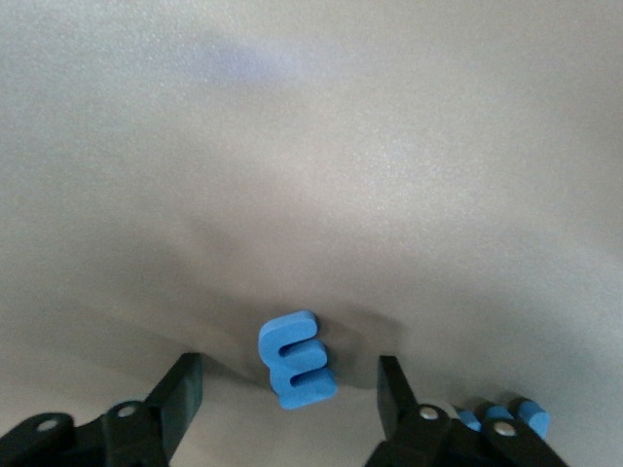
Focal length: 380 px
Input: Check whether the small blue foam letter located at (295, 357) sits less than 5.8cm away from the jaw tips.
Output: Yep.
